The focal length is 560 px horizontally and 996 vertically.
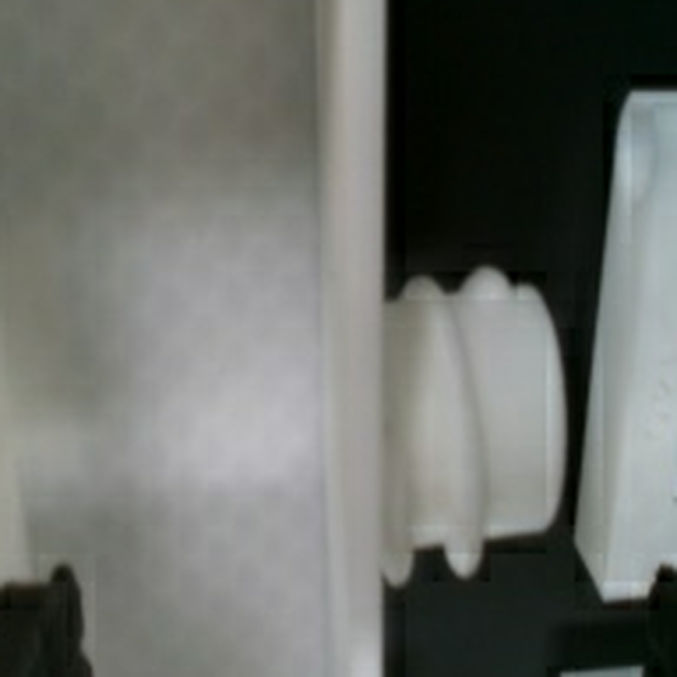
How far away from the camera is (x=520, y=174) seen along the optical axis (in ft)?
0.35

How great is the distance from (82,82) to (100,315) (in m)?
0.02

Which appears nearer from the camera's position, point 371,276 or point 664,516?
point 371,276

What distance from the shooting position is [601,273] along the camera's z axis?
11.2 centimetres

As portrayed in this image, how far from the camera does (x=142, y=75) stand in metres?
0.09

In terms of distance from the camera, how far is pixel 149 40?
93mm

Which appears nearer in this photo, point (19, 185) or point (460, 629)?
point (19, 185)

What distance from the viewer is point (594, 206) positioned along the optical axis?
10.9 cm

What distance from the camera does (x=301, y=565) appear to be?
0.12m

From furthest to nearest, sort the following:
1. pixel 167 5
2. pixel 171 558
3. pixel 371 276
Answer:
1. pixel 171 558
2. pixel 167 5
3. pixel 371 276

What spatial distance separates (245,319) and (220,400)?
1.1 centimetres

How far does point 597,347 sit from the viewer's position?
11.2 cm

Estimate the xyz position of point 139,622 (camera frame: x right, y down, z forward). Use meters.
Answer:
(-0.041, 0.033, 0.115)

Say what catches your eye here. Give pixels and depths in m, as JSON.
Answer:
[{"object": "upright white cabinet wall", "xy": [350, 252], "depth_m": 0.058}, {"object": "ribbed white knob", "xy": [474, 428], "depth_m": 0.071}]

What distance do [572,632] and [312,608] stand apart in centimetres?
6.0

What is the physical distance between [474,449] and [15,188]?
0.08m

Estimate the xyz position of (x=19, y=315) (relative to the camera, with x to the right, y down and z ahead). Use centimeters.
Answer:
(-5.8, -0.2, 10.0)

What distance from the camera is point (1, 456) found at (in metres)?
0.10
